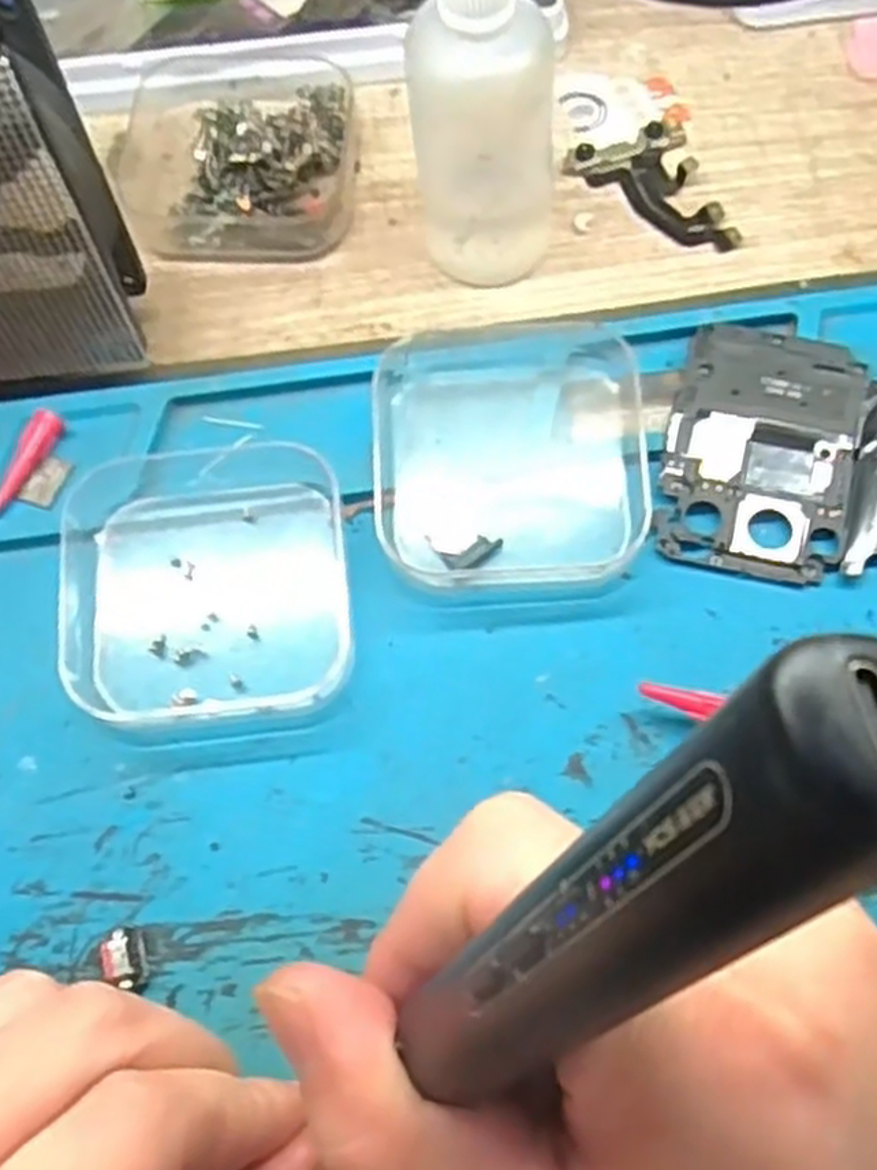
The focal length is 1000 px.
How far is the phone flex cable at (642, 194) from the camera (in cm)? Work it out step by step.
Opposite edges: (577, 144), (739, 247)
Actual span ≈ 5.4 cm
Apparent span = √((739 - 577)² + (247 - 144)²) = 192 px
Distance = focal length × actual span / apparent span = 1000 × 5.4 / 192 = 28.1 cm
